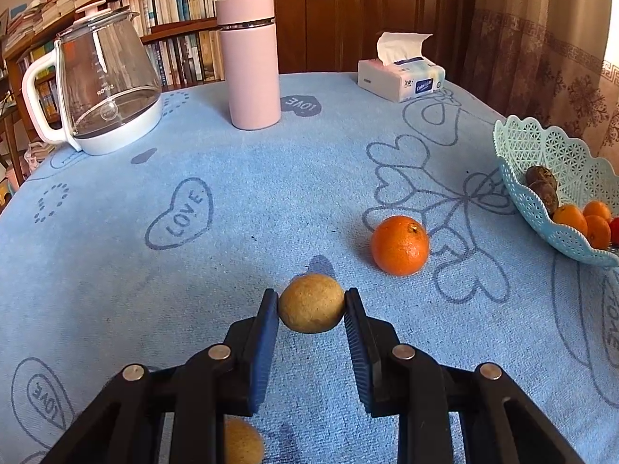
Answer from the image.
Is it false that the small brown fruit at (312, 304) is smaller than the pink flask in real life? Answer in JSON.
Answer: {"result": "no"}
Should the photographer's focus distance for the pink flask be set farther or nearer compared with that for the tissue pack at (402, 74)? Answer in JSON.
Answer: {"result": "nearer"}
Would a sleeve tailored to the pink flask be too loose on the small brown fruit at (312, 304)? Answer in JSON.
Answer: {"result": "yes"}
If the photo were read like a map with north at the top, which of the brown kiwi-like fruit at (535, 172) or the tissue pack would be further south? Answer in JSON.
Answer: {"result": "the brown kiwi-like fruit"}
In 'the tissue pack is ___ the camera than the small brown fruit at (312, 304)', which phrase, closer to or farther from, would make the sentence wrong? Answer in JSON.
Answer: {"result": "closer to"}
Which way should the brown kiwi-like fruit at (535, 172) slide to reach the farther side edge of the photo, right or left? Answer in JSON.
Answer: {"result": "left"}
